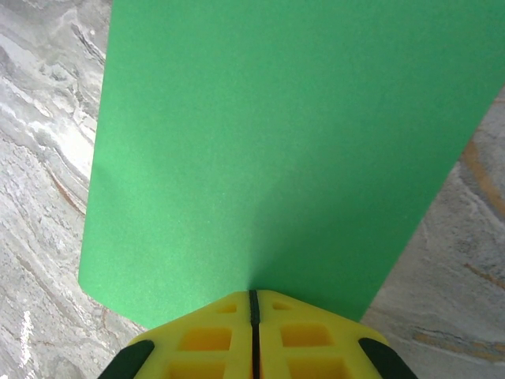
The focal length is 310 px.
(1) What horizontal-and-vertical displacement aligns the gripper with the green sheet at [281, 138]? In cm, please.
Solution: To center the green sheet on the tool axis, the gripper moves 0.6 centimeters to the right and 5.1 centimeters up.
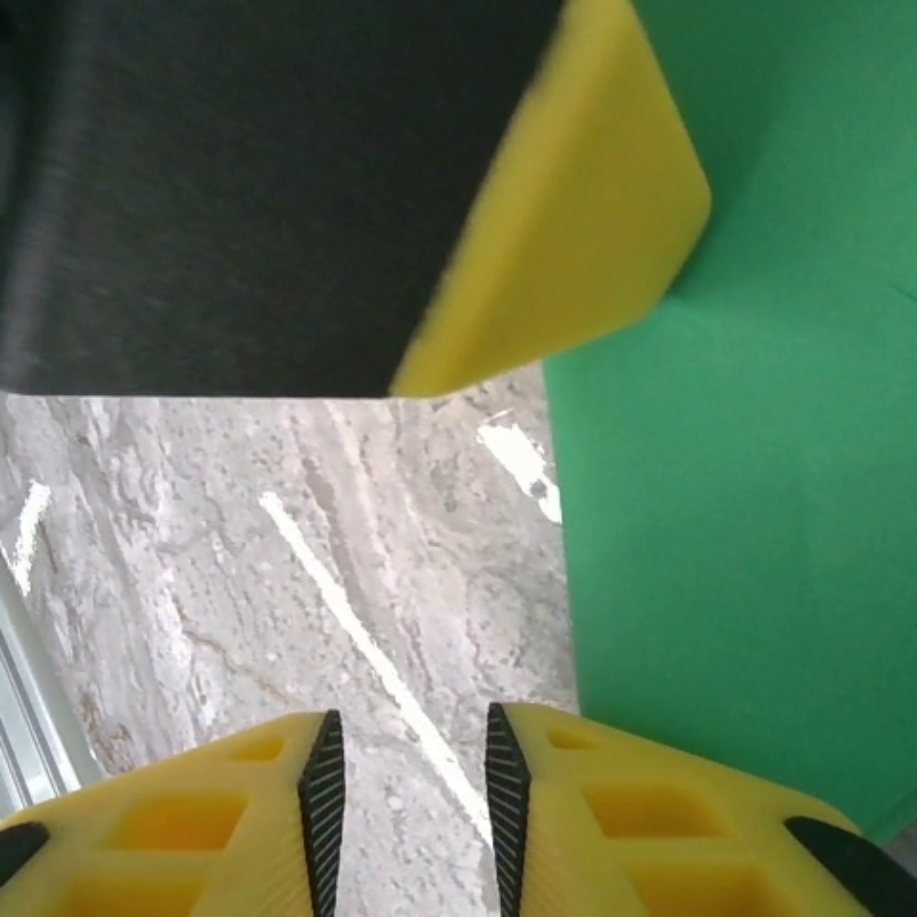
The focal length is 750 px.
(2) What horizontal-and-vertical displacement aligns the gripper with the green sheet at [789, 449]? In cm, please.
Solution: To center the green sheet on the tool axis, the gripper moves 4.1 centimeters to the right and 3.8 centimeters up.
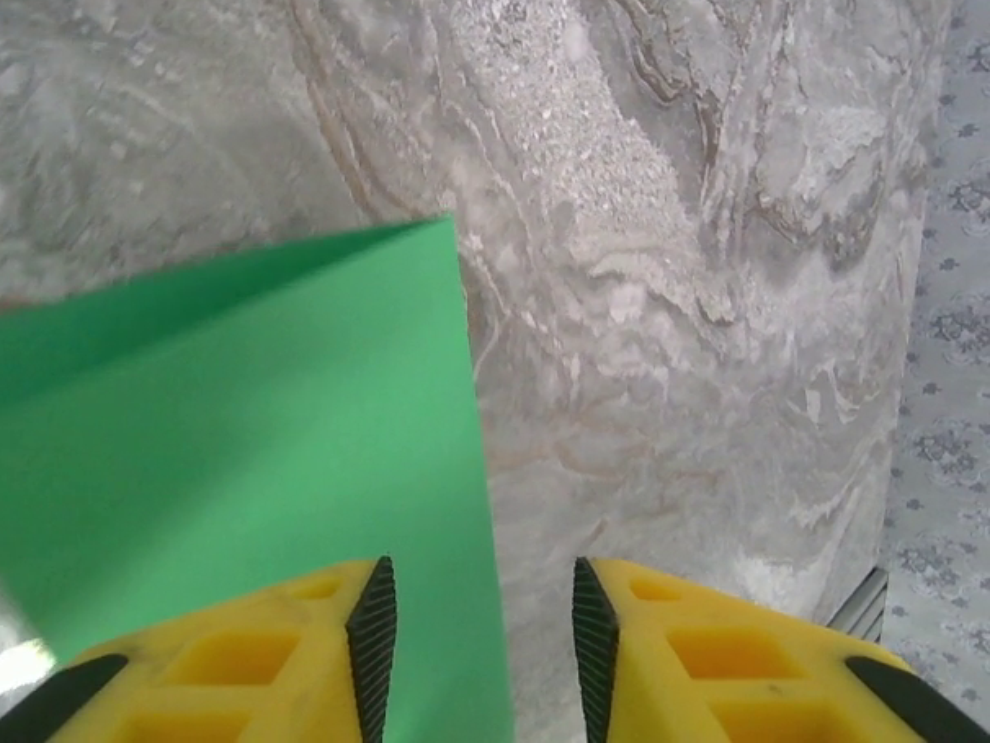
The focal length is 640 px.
(3) What horizontal-and-vertical displacement aligns the gripper with the green sheet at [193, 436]? In cm, please.
Solution: To center the green sheet on the tool axis, the gripper moves 5.8 centimeters to the left and 0.1 centimeters up.
